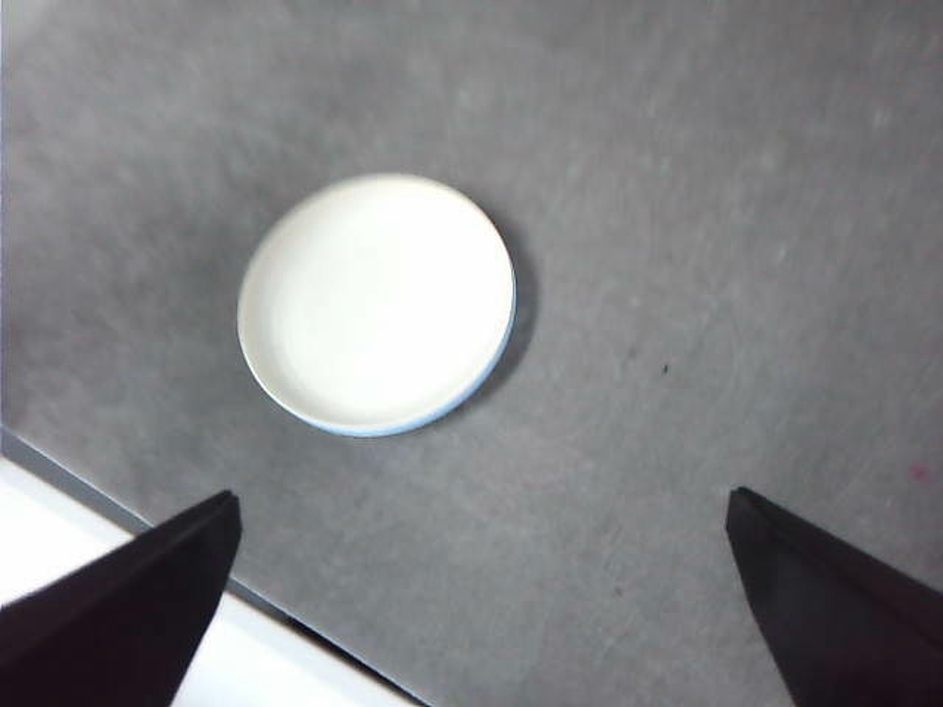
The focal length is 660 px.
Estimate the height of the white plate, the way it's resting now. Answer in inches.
approx. 0.9 inches

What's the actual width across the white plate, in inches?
approx. 8.0 inches

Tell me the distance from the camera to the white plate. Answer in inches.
approx. 19.8 inches

